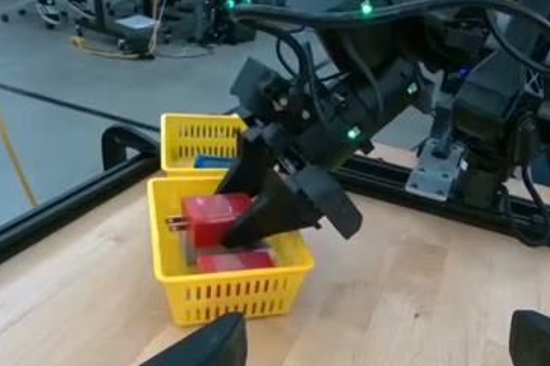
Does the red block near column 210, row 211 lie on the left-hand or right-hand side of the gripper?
That's left.
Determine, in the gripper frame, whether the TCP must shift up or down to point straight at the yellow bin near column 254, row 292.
It's down.
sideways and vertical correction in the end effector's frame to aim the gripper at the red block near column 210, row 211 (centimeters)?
Move the gripper 10.9 cm left and 5.8 cm down.
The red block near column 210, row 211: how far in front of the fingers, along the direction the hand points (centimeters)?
28.7 cm ahead.
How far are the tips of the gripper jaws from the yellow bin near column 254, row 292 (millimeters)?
It measures 263 mm.
